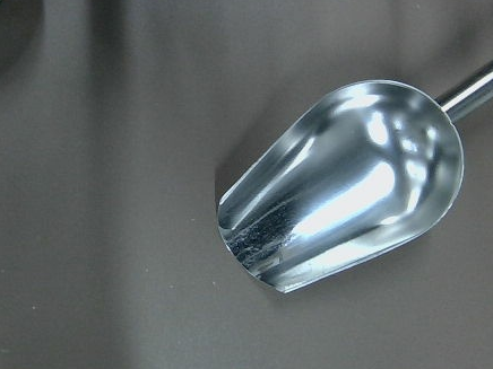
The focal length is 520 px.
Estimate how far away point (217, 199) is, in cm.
33.7
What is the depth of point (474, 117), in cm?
34.3
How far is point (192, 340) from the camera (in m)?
0.333
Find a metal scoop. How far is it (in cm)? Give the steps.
Pixel: (340, 187)
Edges: (368, 80), (431, 227)
Size in the image = √((431 − 368)² + (227 − 80)²) = 160 px
Real size ≈ 9.2 cm
Depth = focal length × real size / size in the image = 520 × 9.2 / 160 = 29.9 cm
